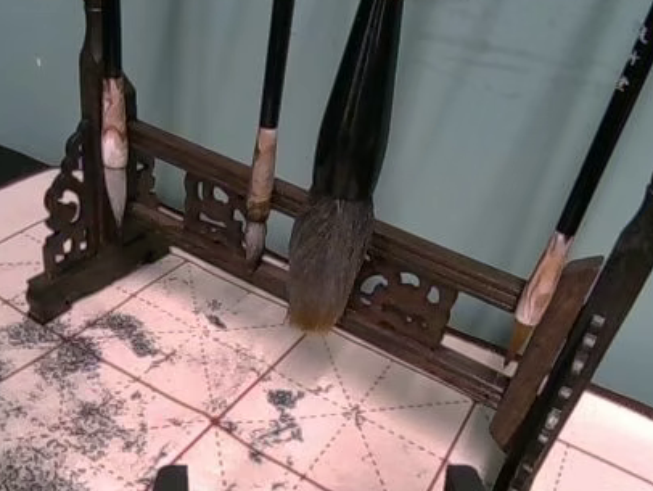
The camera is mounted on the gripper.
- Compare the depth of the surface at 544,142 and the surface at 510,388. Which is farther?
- The surface at 544,142
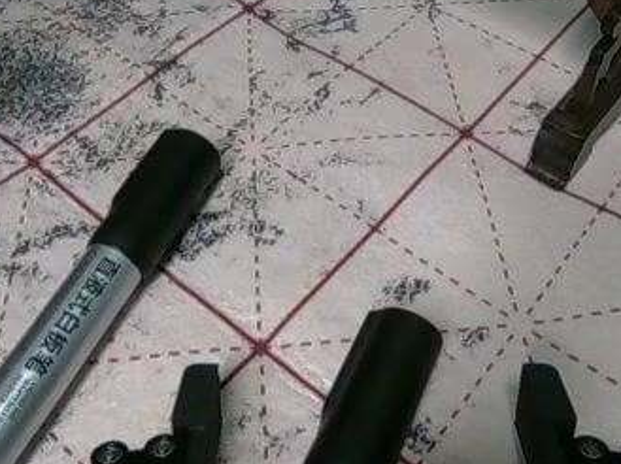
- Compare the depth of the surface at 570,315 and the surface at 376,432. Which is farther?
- The surface at 570,315
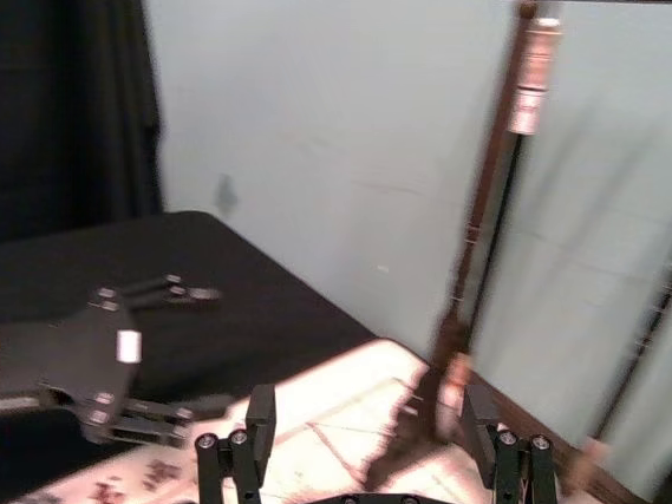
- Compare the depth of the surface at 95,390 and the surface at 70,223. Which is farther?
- The surface at 70,223
